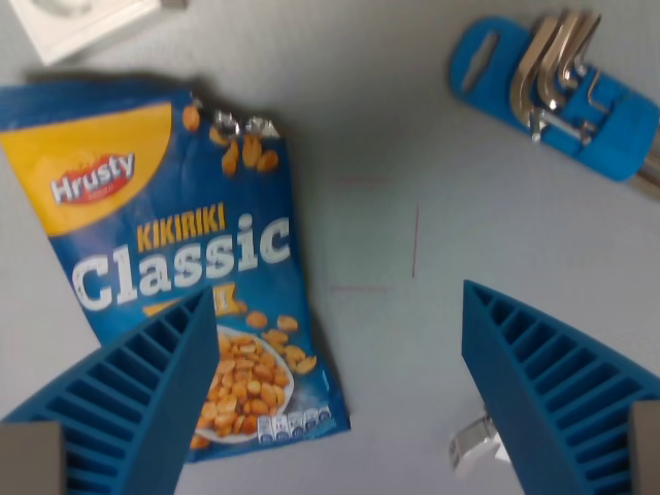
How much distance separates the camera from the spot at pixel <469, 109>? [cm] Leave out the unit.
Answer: 33.9
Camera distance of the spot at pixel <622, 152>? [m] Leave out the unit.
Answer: 0.325
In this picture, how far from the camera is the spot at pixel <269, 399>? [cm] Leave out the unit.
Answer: 36.9
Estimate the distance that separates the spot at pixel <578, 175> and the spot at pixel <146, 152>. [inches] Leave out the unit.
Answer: 9.2
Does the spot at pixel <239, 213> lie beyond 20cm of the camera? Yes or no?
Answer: Yes.
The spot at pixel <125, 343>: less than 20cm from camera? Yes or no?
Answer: Yes.
